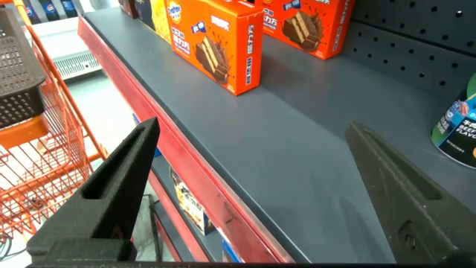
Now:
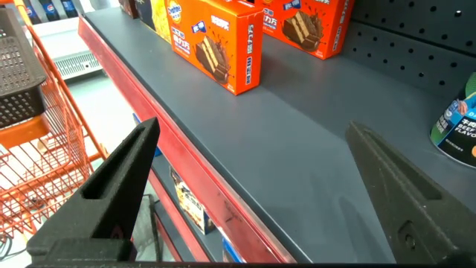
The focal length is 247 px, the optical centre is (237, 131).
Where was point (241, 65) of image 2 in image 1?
[241, 65]
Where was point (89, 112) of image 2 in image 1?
[89, 112]
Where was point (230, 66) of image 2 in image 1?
[231, 66]
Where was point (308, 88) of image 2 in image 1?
[308, 89]
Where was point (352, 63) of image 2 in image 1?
[353, 63]
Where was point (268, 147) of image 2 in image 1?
[269, 147]
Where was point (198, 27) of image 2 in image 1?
[198, 28]
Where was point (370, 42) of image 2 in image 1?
[371, 43]
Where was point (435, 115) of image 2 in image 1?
[436, 116]
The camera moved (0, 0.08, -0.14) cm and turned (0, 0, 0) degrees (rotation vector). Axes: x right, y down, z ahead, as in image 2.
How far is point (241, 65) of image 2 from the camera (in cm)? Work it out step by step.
Match in image 1: (241, 65)
Lens distortion: small
Without the rotation = (241, 65) rotated by (0, 0, 0) degrees = (241, 65)
Disparity in x = 241 − 241 = 0 px, too small to triangulate
Depth ≈ 30.5 cm
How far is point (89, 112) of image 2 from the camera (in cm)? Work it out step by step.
Match in image 1: (89, 112)
Lens distortion: small
Without the rotation = (89, 112) rotated by (0, 0, 0) degrees = (89, 112)
Disparity in x = 89 − 89 = 0 px, too small to triangulate
Depth ≈ 163.8 cm
